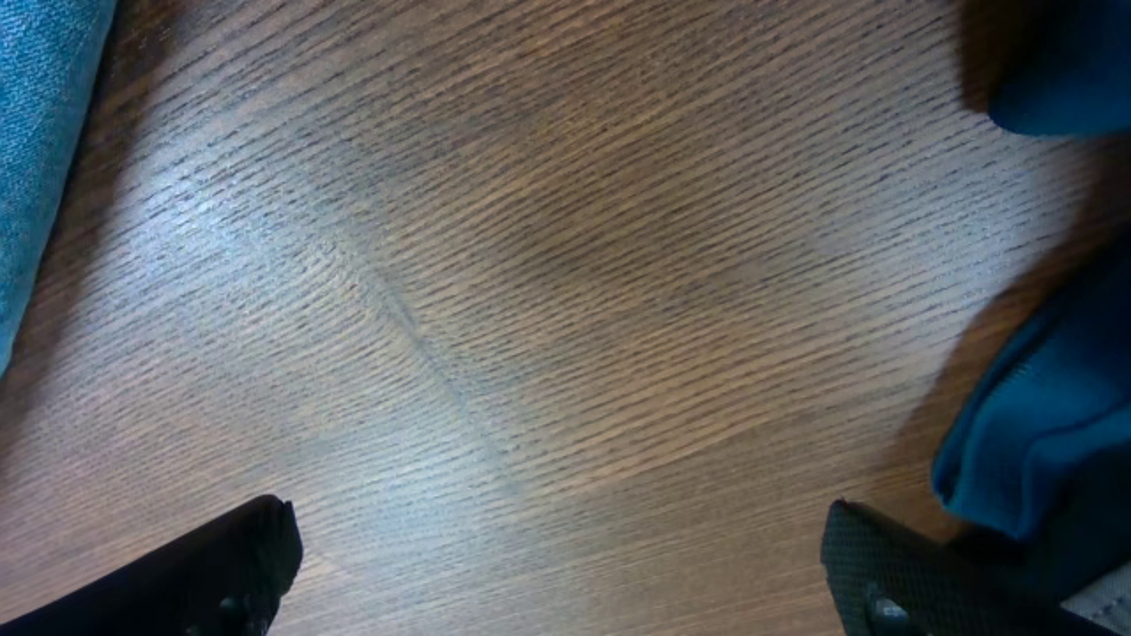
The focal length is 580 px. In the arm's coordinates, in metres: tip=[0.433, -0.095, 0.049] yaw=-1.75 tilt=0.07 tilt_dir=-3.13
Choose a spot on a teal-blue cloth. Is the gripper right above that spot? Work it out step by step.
Teal-blue cloth: pixel (1047, 412)
Where the gripper would land: (558, 344)
Gap right in the picture ≈ 0.117 m
Gap up in the picture ≈ -0.009 m
Picture right, in the arm's axes = (cos(yaw), sin(yaw)) = (cos(-1.75), sin(-1.75)) = (-0.178, -0.984)
Picture up, in the arm's axes = (-sin(yaw), cos(yaw)) = (0.984, -0.178)
Move = gap right × picture right + gap up × picture up = 0.117 × (-0.178, -0.984) + (-0.009) × (0.984, -0.178) = (-0.030, -0.114) m
Goal = tip + move = (0.433, -0.095) + (-0.030, -0.114) = (0.403, -0.209) m
Distance to move = √((-0.030)² + (-0.114)²) = 0.118 m
Lined up (within 0.02 m)? 0.118 ≥ 0.02, so no
